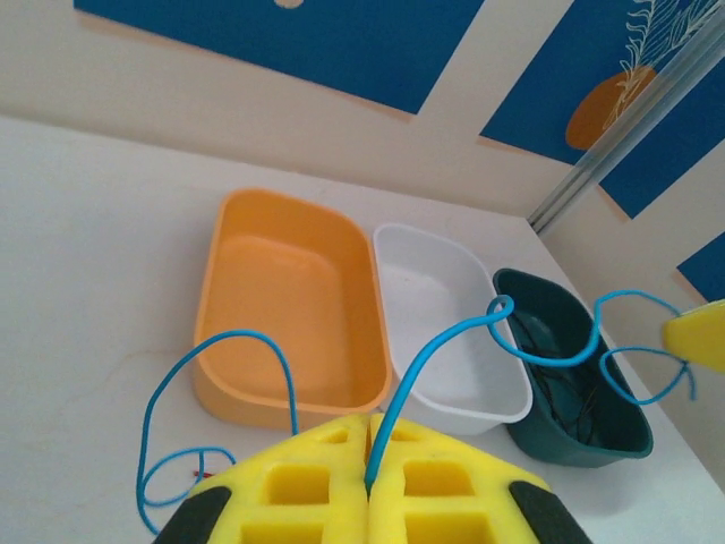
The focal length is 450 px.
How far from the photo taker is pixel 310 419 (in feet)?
1.115

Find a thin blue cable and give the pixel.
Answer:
(431, 351)

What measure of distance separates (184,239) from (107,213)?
7.6 cm

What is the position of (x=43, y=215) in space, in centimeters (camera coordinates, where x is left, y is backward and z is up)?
(29.3, -40.5, 5.1)

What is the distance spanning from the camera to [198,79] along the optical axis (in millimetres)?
506

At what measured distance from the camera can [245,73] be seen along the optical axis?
517 millimetres

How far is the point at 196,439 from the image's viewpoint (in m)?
0.336

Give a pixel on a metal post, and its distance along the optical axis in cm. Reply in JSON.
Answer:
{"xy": [634, 125], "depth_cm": 76.0}

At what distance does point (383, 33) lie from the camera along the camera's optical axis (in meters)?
0.532

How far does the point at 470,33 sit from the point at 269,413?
0.516 meters

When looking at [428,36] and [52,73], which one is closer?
[52,73]

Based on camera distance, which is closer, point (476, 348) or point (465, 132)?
point (476, 348)

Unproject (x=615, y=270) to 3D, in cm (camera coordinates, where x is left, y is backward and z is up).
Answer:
(-45.0, -78.9, 0.2)

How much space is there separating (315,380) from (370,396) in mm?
65

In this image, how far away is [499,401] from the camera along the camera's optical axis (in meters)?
0.470

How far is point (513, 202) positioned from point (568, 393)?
414mm

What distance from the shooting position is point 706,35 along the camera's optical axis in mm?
674

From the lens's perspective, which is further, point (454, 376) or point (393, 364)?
point (454, 376)

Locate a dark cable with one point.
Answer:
(566, 398)

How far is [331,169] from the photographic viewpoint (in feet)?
2.179
